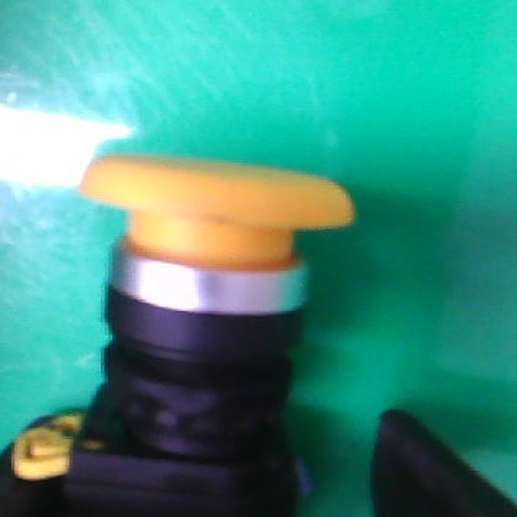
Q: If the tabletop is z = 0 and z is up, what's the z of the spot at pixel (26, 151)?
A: 0.0 inches
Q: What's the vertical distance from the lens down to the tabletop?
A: 4.8 inches
